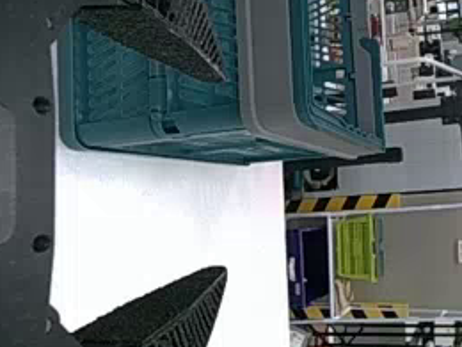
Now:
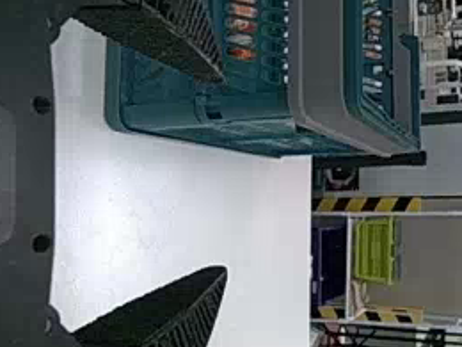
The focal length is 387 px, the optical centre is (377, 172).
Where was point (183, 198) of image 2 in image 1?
[149, 211]
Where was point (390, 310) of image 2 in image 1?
[375, 306]
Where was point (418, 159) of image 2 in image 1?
[394, 156]
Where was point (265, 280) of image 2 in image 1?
[240, 285]
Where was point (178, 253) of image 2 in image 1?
[147, 265]
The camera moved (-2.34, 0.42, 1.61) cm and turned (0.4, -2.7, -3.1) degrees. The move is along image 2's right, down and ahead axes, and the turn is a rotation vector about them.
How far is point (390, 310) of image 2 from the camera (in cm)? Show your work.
Same point in image 1: (375, 306)
Lens distortion: small
Corrected for the turn = (375, 306) rotated by (-0.4, 2.7, 3.1) degrees = (386, 309)
Shift in x = 386 − 390 = -4 px, too small to triangulate
Depth ≈ 220.1 cm
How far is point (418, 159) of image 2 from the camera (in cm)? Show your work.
Same point in image 1: (394, 156)
Lens distortion: small
Corrected for the turn = (394, 156) rotated by (-0.4, 2.7, 3.1) degrees = (413, 160)
Shift in x = 413 − 418 = -5 px, too small to triangulate
Depth ≈ 182.9 cm
